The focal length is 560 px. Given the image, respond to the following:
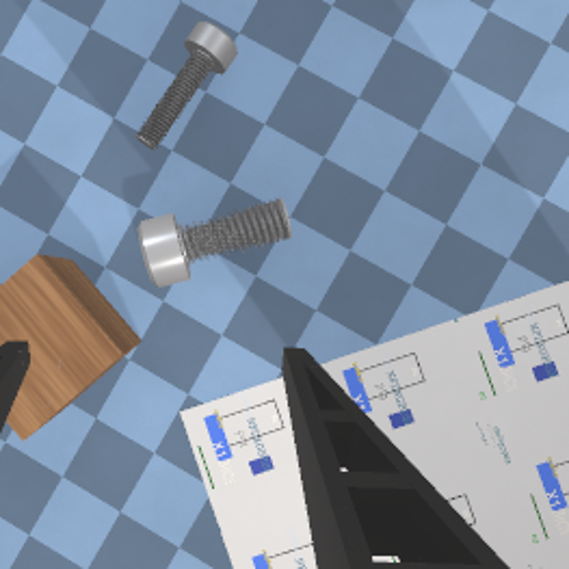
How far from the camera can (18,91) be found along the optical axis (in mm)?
253

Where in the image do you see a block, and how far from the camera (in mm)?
(50, 334), 206 mm

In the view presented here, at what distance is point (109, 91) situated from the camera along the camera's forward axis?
0.258 metres

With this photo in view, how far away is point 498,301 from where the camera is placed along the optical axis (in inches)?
11.01

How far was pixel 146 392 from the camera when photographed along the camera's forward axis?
26.1 cm

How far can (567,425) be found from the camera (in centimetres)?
28.3

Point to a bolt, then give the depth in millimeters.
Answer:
(184, 243), 241 millimeters
